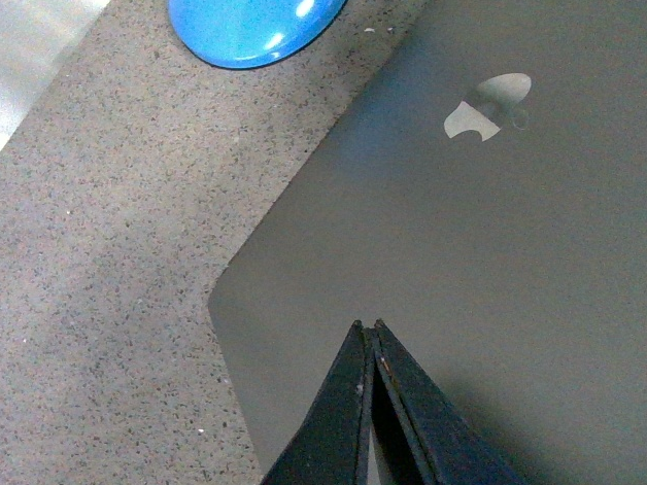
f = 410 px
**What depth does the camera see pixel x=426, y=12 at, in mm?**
242

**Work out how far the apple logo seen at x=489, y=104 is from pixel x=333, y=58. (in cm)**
10.1

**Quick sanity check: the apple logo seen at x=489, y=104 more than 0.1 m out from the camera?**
yes

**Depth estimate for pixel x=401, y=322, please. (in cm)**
20.3

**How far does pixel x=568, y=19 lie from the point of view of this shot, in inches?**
8.2

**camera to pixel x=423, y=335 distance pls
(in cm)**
19.8

